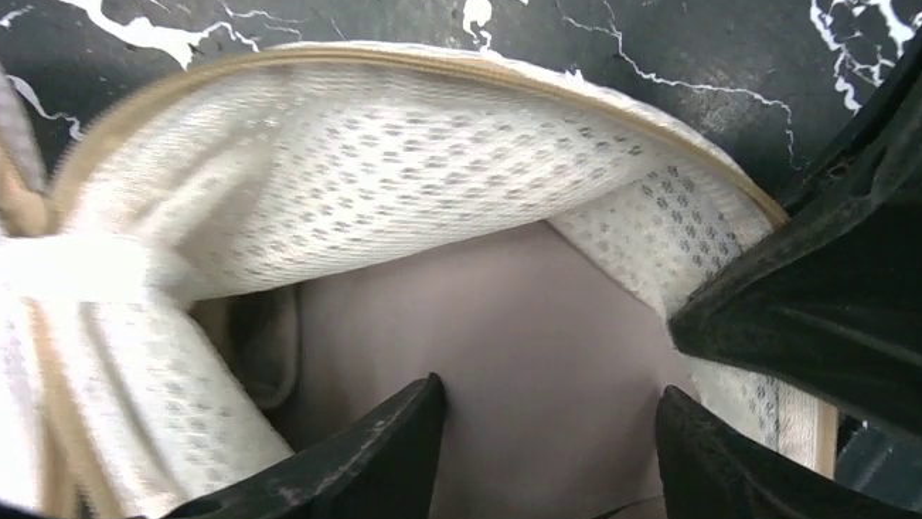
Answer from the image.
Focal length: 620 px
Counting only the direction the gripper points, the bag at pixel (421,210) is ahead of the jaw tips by 0.015 m.
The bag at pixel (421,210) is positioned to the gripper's left.
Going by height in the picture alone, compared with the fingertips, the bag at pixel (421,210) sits higher.
